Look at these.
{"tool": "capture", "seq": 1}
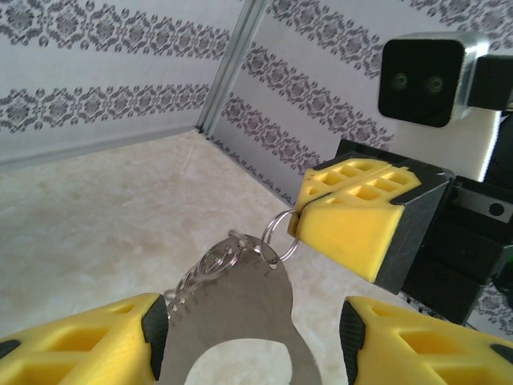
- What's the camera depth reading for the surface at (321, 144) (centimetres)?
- About 72.8 centimetres
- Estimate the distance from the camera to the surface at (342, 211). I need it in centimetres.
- About 12.2 centimetres
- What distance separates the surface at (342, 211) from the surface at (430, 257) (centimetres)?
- About 7.4 centimetres
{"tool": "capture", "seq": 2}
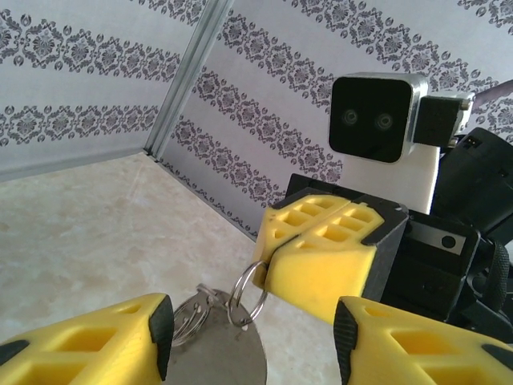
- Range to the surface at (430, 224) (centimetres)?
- About 16.0 centimetres
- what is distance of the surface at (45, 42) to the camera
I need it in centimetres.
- About 44.4 centimetres
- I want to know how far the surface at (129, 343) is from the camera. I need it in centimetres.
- About 6.5 centimetres
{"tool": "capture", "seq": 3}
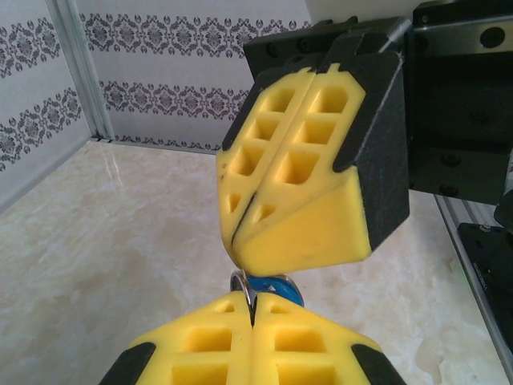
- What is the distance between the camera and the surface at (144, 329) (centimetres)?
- About 35.4 centimetres
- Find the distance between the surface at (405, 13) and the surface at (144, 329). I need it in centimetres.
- About 37.1 centimetres
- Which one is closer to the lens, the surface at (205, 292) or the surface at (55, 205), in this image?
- The surface at (205, 292)
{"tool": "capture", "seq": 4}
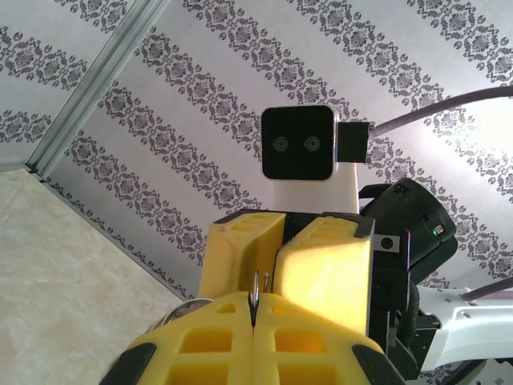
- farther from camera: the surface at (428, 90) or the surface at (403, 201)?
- The surface at (428, 90)
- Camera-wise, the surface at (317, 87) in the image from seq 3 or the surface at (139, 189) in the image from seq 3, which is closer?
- The surface at (317, 87) in the image from seq 3
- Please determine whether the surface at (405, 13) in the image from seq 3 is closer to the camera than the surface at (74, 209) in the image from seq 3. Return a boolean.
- True
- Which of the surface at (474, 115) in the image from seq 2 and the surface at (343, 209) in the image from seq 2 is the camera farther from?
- The surface at (474, 115) in the image from seq 2
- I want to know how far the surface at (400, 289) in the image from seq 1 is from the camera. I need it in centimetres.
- About 15.4 centimetres
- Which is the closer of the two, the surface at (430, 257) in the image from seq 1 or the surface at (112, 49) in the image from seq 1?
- The surface at (430, 257) in the image from seq 1
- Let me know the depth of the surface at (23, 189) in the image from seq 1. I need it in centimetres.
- About 44.4 centimetres
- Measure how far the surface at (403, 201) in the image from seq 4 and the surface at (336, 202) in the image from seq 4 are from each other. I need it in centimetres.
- About 8.2 centimetres
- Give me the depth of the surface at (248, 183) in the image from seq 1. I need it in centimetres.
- About 71.5 centimetres
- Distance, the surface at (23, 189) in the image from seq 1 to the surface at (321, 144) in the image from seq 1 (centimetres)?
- About 57.4 centimetres
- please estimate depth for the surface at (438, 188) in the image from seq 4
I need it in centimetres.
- About 63.8 centimetres
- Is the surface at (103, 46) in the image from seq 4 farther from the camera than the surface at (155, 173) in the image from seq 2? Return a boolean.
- False
